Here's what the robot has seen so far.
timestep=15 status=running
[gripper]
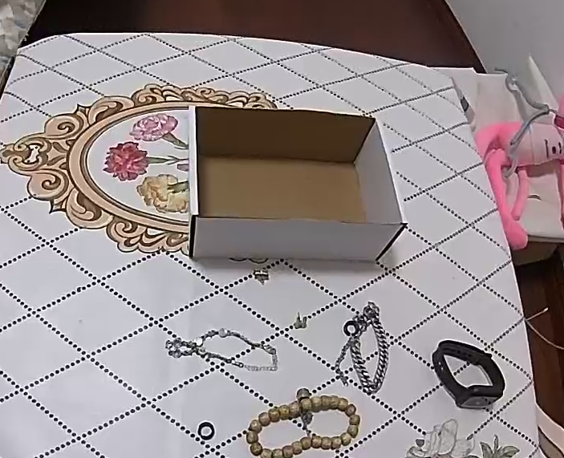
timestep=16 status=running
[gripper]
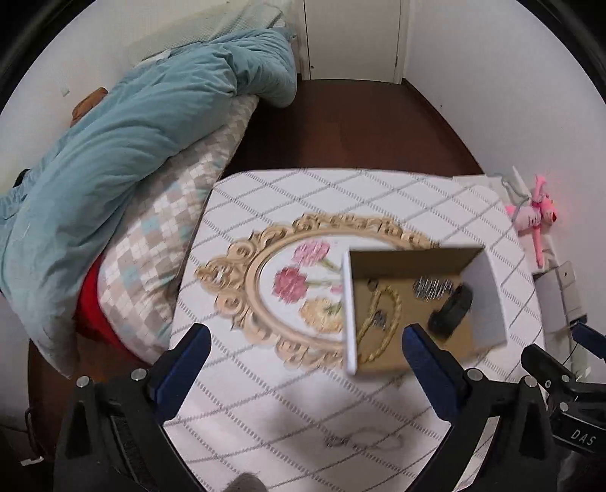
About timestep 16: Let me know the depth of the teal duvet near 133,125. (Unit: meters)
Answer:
0.26 metres
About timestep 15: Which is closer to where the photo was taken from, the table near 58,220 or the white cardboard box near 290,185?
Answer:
the table
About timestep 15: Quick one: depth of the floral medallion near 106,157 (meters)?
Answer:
0.47 metres
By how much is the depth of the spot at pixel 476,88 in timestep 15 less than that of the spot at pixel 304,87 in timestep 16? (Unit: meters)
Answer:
0.53 metres
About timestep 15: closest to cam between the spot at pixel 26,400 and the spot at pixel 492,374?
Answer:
the spot at pixel 26,400
